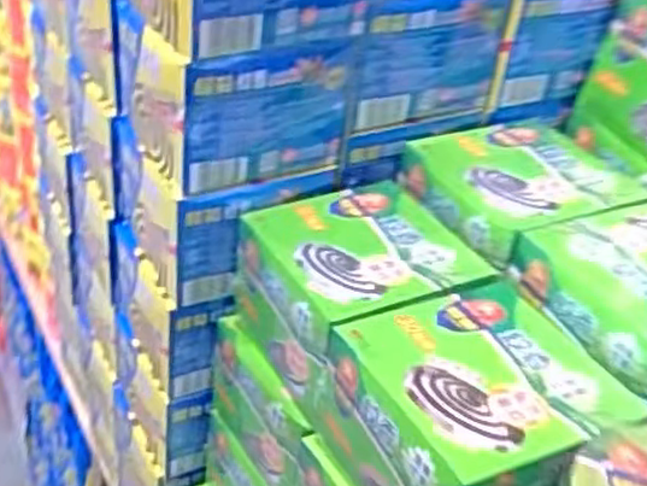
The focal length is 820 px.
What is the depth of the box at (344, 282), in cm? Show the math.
Endpoints: (248, 332), (427, 210)
Real size ≈ 16.2 cm
Size in the image = √((427 - 248)² + (332 - 210)²) = 217 px
Distance from the camera = focal length · real size / size in the image = 820 · 16.2 / 217 = 61.2 cm
